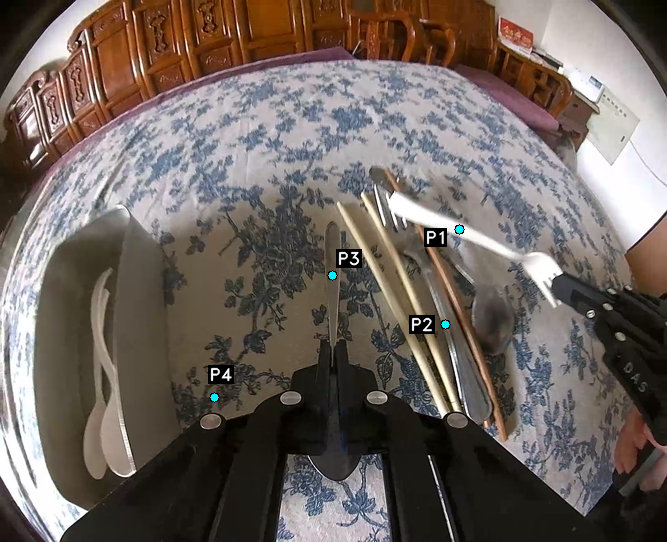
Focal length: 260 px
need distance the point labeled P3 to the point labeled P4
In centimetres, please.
10.7
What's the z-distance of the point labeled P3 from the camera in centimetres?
16.1
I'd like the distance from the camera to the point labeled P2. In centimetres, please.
14.8
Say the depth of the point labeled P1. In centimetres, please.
13.6
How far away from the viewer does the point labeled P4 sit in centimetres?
13.3
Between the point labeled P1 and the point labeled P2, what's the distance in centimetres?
5.9
